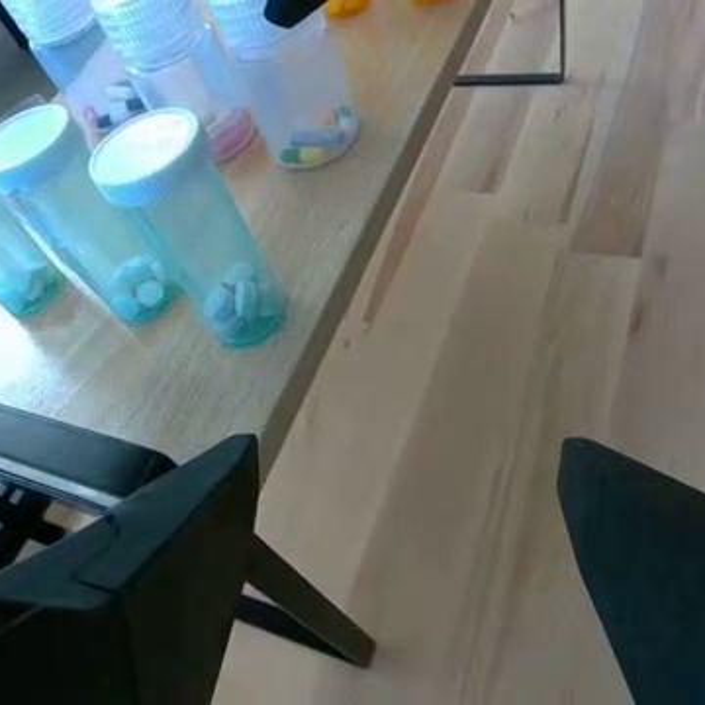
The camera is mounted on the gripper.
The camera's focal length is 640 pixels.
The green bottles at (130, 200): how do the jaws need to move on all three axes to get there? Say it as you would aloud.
left: six centimetres, then up: four centimetres, then forward: four centimetres
